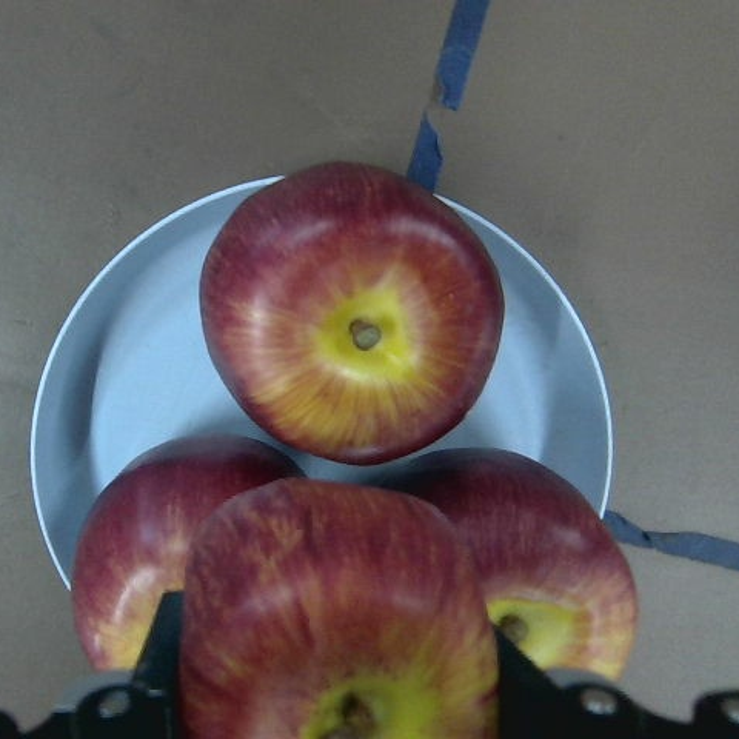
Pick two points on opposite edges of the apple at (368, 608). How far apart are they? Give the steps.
Physical size: about 5.2 cm
Edge pixels: (183, 608), (484, 608)
Apparent size = 484 - 183 = 301 px
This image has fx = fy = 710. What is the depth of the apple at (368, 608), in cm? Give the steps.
Depth = focal length * physical size / apparent size = 710 * 5.2 / 301 = 12.3 cm
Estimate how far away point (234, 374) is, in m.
0.173
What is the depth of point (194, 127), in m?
0.222
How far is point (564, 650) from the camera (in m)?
0.179
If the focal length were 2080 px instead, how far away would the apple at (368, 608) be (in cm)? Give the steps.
Depth = focal length * physical size / apparent size = 2080 * 5.2 / 301 = 35.9 cm
